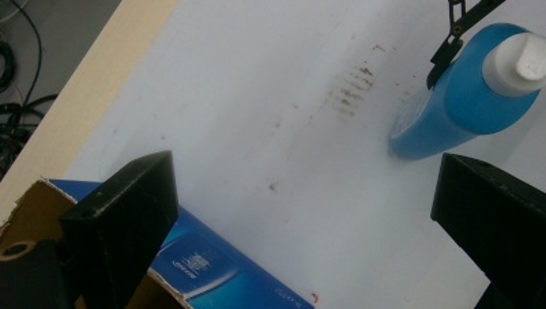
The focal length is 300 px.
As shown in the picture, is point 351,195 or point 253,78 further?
point 253,78

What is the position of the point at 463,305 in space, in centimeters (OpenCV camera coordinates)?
(20.8, 16.5, 31.7)

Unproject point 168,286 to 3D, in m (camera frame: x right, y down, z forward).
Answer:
(-0.071, 0.090, 0.200)

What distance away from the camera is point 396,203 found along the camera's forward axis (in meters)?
0.34

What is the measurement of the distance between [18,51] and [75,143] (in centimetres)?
119.4

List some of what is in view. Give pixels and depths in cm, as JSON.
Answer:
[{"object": "bottle", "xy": [456, 108], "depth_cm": 18.9}]

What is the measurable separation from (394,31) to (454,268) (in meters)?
0.28

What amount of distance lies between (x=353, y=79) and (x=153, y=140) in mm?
265

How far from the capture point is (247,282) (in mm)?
285

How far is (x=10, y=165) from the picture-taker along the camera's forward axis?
1.17 m

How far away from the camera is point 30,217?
0.23 meters

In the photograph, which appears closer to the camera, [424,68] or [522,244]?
[522,244]

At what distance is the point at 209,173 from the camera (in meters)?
0.37

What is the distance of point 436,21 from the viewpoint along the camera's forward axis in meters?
0.35

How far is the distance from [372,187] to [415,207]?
0.05 m

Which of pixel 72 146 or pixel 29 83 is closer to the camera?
pixel 72 146

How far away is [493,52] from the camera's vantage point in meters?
0.17

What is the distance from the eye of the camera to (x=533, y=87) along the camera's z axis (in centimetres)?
15.4
